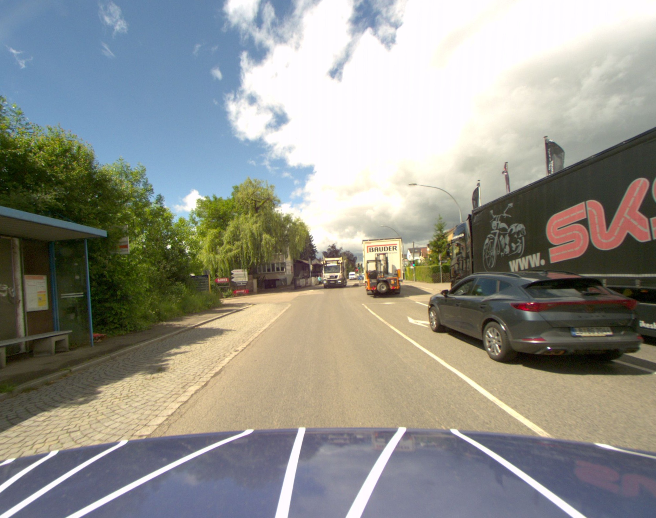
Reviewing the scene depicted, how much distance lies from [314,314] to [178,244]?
35.2ft

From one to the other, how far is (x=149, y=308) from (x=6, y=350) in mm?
6337

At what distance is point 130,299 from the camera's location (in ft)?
27.2

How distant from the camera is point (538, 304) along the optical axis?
4.55 meters

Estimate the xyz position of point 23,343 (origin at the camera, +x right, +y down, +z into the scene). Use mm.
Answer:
(-6759, 1867, 5849)

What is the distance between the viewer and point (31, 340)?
6.07m

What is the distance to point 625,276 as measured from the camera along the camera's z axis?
6492 millimetres

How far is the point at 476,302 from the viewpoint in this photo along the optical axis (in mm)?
6518

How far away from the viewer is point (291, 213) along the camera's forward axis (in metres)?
37.7

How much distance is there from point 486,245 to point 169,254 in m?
16.1

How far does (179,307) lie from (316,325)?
301 inches

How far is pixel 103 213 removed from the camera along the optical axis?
288 inches

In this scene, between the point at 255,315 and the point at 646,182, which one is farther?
the point at 255,315

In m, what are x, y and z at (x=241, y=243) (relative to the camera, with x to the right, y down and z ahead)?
(-10.40, -1.75, 34.17)

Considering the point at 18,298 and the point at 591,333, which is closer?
the point at 591,333

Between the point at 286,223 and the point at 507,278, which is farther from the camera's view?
the point at 286,223

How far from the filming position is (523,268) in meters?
9.49

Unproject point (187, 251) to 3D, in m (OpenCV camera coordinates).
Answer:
(-8.49, -0.40, 17.07)

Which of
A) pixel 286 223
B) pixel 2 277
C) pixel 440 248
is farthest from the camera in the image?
pixel 440 248

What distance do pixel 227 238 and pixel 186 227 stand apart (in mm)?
14854

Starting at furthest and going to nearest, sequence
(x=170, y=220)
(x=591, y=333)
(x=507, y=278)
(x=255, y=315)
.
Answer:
(x=170, y=220), (x=255, y=315), (x=507, y=278), (x=591, y=333)

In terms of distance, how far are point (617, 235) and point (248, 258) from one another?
3160 centimetres

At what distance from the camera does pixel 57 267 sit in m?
6.90
